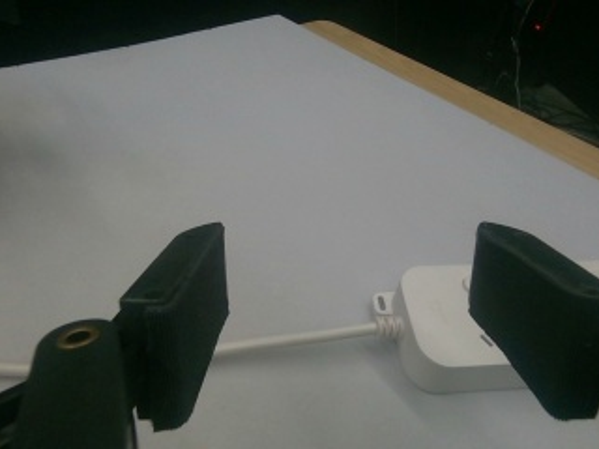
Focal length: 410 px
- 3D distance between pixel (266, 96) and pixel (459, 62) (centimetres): 152.9
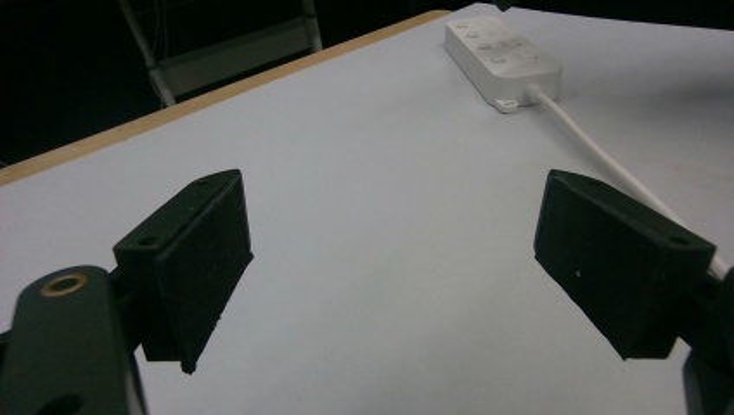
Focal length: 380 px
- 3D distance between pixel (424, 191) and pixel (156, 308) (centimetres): 23.7
